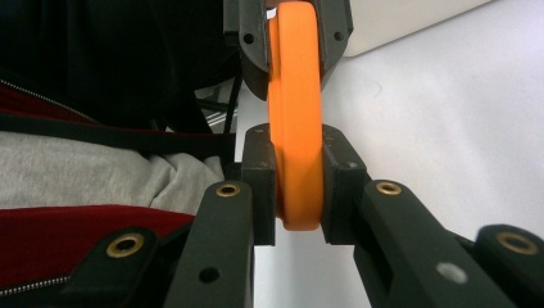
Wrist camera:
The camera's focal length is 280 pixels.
Pixel (59,152) is it farther from camera than the case at (295,146)? Answer yes or no.
Answer: Yes
How much deeper does pixel (123,144) sit in the image than pixel (453,66)? Don't use digits.
Answer: Nine centimetres
how far pixel (211,141) from the case at (295,146)
Don't use digits.
Answer: Thirty-five centimetres
Along the viewing direction, how far away is pixel (211,141)? Don't use digits.
Answer: Forty-two centimetres
Pixel (524,40) to pixel (445,137), how far? Don't use digits.
Answer: Eleven centimetres
How far off is pixel (282,203) from whoever took this picture? Don't use digits.
Answer: Nine centimetres
distance from camera to pixel (524,40)? Don't use digits.
Answer: Twenty-four centimetres
